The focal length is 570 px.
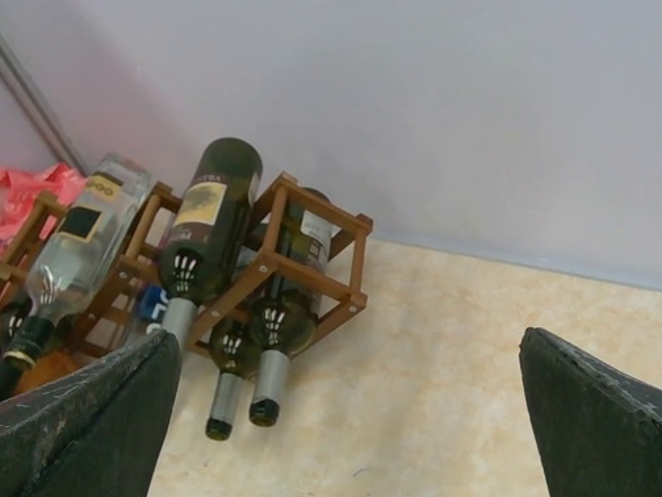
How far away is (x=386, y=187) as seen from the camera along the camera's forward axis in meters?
0.81

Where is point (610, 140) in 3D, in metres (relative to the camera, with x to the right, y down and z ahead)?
(0.310, -0.120, 0.613)

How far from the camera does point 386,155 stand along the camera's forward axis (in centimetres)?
77.1

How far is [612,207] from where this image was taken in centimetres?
67.4

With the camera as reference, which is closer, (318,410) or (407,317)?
(318,410)

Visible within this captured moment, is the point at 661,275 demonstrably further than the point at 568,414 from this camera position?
Yes

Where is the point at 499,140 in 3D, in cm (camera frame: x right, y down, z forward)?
(20.4, -13.0, 67.6)

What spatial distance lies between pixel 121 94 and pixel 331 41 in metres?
0.40

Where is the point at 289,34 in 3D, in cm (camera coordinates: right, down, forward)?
(-4.9, -25.7, 69.4)

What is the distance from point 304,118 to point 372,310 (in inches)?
10.98

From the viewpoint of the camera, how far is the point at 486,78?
2.049ft

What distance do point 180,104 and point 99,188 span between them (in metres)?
0.25

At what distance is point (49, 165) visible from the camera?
1.07 metres

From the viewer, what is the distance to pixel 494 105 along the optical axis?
64.5 centimetres

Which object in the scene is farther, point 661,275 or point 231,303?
point 661,275

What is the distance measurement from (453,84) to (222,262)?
32.9 cm

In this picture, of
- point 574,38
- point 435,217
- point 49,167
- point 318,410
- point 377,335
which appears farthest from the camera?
point 49,167

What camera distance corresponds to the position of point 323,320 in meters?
0.61

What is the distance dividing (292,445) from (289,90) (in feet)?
1.48

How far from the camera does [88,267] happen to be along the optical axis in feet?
2.02

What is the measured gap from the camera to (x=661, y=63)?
53.2 centimetres

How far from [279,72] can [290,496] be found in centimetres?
51.7

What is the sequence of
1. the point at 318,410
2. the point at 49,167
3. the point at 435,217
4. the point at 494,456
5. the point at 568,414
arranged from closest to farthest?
the point at 568,414 < the point at 494,456 < the point at 318,410 < the point at 435,217 < the point at 49,167
